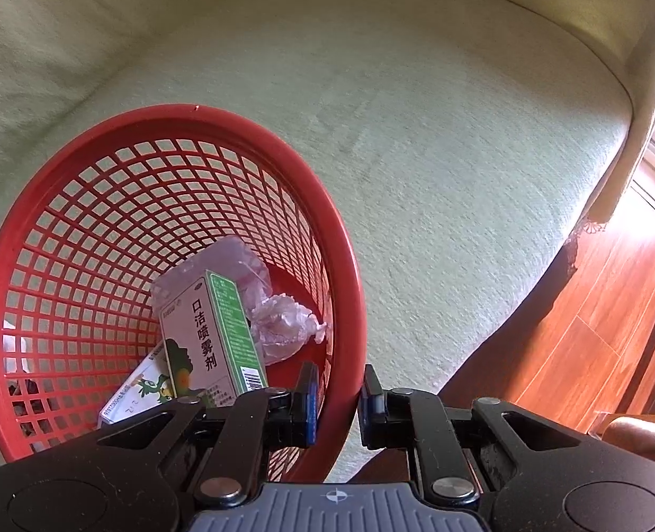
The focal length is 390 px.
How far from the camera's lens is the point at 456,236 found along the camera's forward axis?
0.35 metres

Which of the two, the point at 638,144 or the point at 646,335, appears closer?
the point at 638,144

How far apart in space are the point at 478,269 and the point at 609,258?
598 mm

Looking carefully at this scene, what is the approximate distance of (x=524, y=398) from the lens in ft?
2.21

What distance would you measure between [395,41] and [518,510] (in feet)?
1.54

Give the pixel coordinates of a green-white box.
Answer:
(213, 331)

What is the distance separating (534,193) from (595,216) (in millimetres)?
327

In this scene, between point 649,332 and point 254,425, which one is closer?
point 254,425

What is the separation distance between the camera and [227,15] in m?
0.44

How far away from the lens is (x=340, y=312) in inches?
4.52

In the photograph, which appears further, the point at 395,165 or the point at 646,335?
the point at 646,335

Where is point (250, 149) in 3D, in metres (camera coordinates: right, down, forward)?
(-0.026, -0.040, 0.132)

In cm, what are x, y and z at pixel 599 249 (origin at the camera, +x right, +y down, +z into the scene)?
(58.4, -4.1, 72.0)

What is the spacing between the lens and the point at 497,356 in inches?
27.52

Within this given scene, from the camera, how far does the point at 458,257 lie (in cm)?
34.5

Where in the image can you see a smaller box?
[136,392]

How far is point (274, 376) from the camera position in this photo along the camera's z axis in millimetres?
276

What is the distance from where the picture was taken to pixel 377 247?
0.34 meters

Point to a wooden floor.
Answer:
[618,315]

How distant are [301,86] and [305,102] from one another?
0.93 inches
